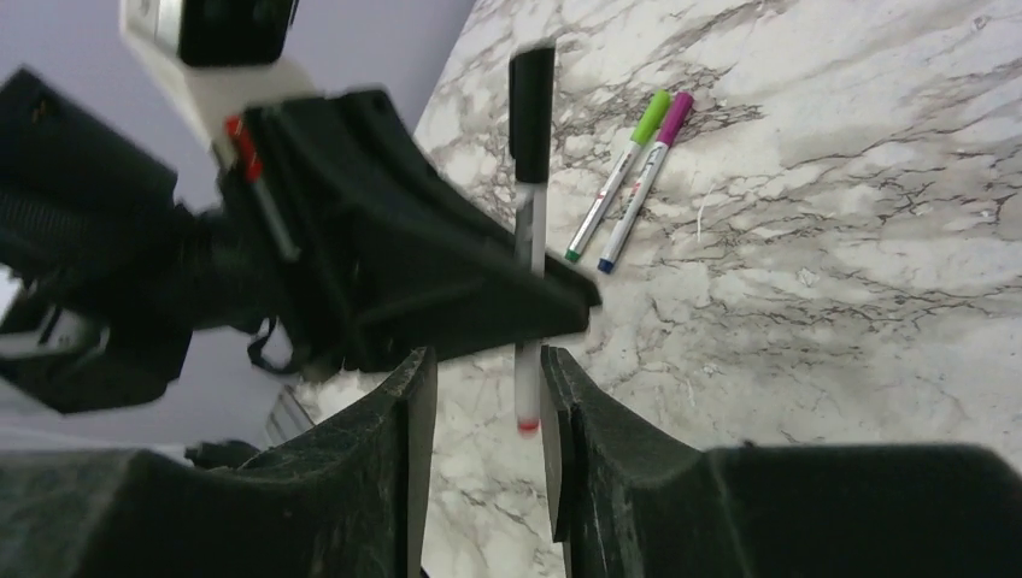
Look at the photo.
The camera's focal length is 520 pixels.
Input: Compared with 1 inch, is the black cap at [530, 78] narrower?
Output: yes
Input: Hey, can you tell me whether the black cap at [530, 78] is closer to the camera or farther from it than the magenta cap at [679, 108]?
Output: closer
